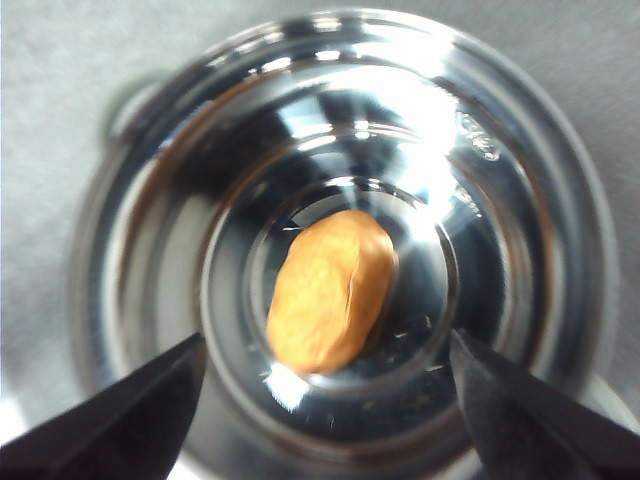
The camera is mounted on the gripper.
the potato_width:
0.056 m
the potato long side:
0.086 m
